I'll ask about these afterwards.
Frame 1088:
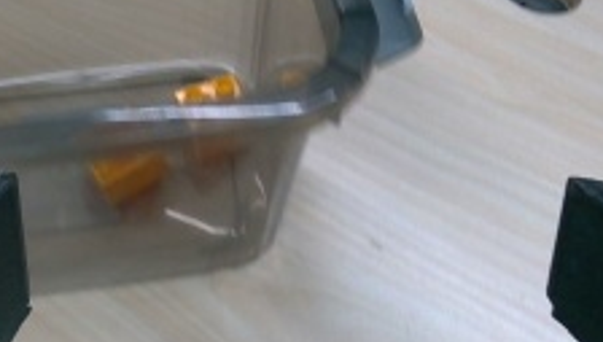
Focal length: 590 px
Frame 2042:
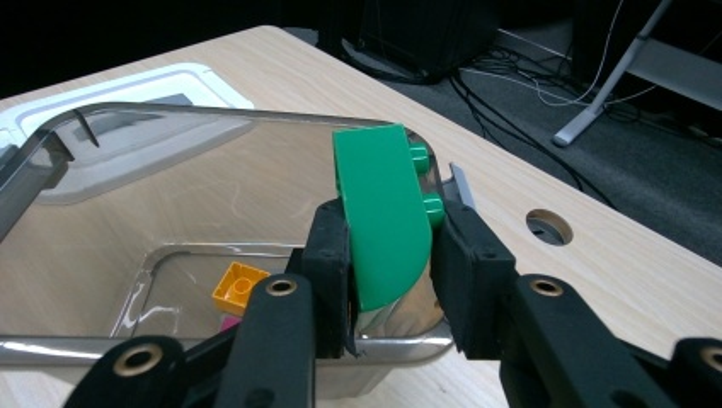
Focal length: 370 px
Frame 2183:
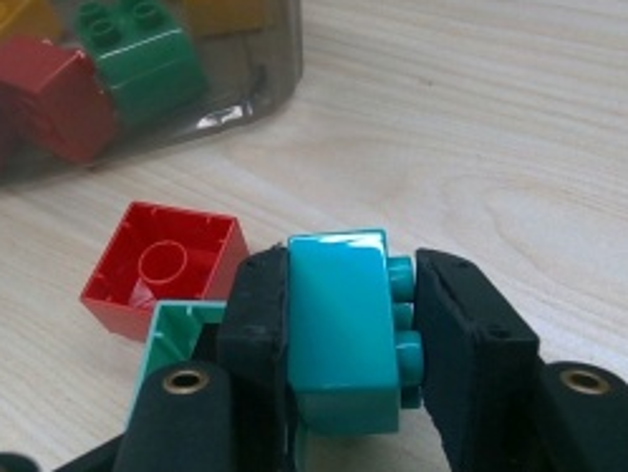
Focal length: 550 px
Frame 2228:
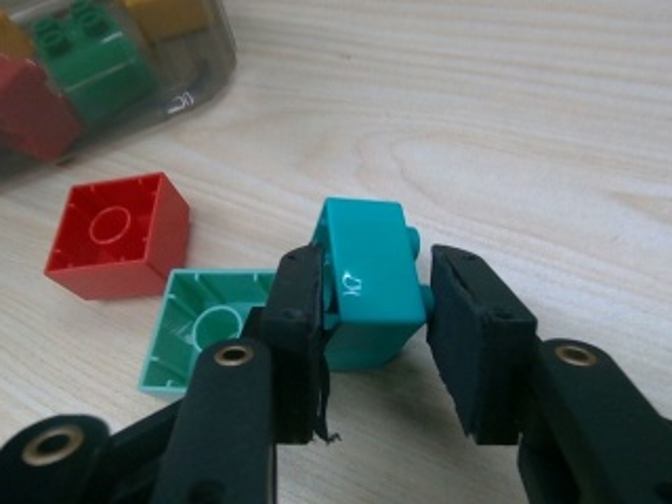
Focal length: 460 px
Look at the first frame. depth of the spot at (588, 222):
3.5 inches.
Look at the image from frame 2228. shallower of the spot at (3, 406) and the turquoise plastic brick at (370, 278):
The turquoise plastic brick at (370, 278).
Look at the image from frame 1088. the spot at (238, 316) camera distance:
9.7 inches.
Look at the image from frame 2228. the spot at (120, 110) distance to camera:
6.7 inches.
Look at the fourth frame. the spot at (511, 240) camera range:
5.3 inches.
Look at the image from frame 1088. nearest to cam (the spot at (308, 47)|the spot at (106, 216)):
The spot at (308, 47).
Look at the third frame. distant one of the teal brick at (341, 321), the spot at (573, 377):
The teal brick at (341, 321).
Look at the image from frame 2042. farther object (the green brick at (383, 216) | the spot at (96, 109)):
The spot at (96, 109).
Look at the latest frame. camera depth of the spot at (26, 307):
6.0 inches.
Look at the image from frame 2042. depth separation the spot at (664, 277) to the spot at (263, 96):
4.9 inches.
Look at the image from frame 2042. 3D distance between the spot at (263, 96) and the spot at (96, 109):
10.8 inches.
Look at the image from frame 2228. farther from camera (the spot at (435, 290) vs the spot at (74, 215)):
The spot at (74, 215).
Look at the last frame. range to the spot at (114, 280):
5.2 inches.
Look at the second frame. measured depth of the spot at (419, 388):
10.5 inches.
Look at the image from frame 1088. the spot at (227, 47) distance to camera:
12.2 inches.
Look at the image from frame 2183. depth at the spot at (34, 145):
7.0 inches.
